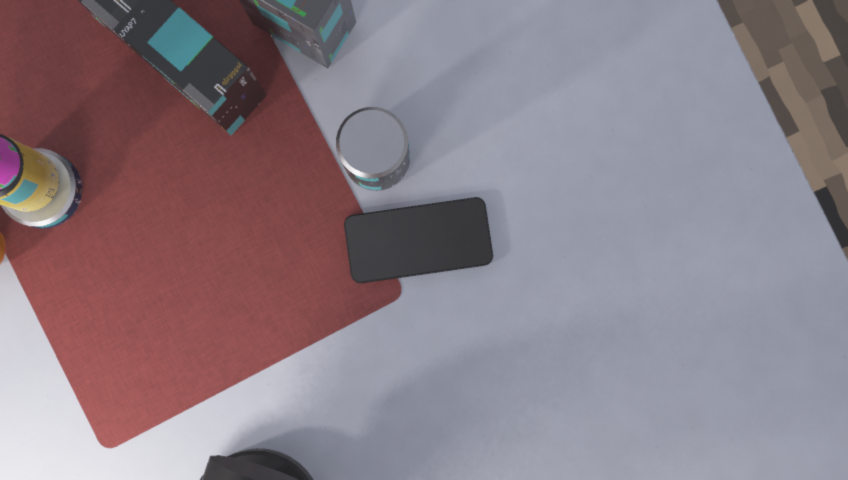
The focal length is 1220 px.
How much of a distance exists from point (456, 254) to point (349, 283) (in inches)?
4.80

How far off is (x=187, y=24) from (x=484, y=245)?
1.286 feet

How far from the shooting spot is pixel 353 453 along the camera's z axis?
132.4 cm

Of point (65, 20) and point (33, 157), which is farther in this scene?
point (65, 20)

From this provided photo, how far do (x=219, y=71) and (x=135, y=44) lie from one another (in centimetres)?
8.9

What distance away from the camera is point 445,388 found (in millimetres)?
1329

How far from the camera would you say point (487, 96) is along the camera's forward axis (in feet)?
4.449

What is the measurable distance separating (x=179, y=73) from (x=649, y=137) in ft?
1.689

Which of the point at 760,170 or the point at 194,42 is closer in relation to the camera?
the point at 194,42

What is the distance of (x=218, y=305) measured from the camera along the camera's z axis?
133.8cm

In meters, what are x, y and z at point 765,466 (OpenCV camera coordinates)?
(0.370, 0.245, 1.319)

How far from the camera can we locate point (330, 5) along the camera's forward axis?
3.941 ft

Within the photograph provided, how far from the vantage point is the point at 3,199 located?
121.0 centimetres

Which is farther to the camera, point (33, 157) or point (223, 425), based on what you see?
point (223, 425)

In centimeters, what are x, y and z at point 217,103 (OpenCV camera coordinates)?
(-20.7, -13.7, 122.0)

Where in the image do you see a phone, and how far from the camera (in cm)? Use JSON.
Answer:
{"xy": [418, 240], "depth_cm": 133.4}

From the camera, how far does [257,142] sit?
4.438 ft

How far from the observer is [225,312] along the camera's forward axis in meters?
1.337
